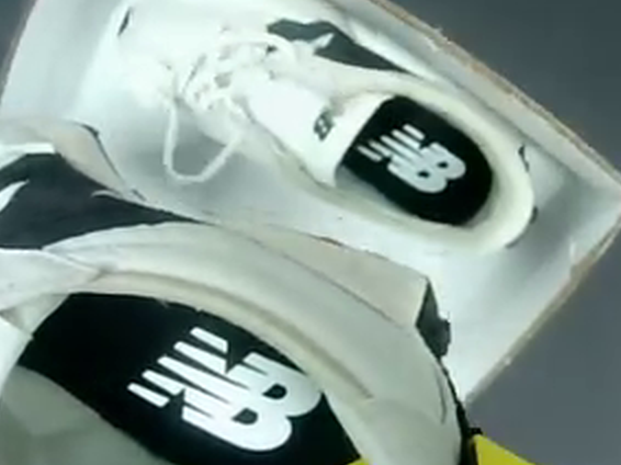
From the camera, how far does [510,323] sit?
228mm

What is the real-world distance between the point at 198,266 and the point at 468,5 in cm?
26.1

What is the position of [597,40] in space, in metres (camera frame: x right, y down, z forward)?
(0.186, -0.138, 0.253)

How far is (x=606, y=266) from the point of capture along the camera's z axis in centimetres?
29.3

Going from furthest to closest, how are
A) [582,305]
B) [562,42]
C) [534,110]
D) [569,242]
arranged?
1. [582,305]
2. [562,42]
3. [569,242]
4. [534,110]

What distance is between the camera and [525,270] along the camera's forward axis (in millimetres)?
228

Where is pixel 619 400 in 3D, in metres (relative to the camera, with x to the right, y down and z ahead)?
(0.263, 0.149, 0.319)

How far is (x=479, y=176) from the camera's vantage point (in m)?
0.259

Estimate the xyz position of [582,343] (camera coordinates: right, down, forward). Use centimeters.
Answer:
(21.2, 8.8, 31.4)

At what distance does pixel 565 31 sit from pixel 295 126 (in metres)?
0.196

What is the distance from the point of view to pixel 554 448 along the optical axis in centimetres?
34.7

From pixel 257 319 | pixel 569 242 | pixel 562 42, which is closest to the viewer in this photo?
pixel 257 319

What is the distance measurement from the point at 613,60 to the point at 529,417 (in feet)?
0.987

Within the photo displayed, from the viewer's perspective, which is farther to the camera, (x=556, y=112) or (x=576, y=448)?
(x=576, y=448)

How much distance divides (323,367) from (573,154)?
168 mm

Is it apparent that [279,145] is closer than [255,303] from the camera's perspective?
No

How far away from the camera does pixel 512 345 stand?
0.733 ft

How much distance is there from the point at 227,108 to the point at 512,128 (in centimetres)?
14.8

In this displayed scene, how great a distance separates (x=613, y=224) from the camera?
192 millimetres

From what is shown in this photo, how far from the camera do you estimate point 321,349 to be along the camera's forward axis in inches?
3.82

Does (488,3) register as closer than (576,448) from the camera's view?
Yes

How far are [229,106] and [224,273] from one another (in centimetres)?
15.8

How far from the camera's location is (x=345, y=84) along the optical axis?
0.213 metres
